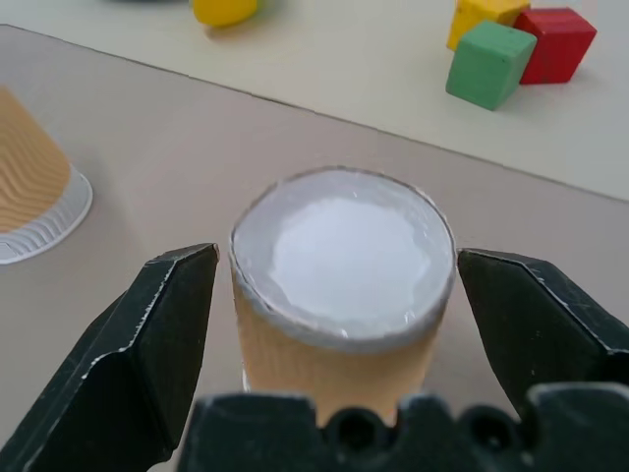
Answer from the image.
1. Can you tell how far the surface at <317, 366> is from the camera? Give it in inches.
3 inches.
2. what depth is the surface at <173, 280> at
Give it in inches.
3 inches.
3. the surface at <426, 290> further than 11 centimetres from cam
Nope.
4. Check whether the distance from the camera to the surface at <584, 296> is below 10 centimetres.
Yep.
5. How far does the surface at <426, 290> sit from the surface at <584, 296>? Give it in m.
0.03 metres.
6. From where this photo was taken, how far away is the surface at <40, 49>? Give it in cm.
34 centimetres.
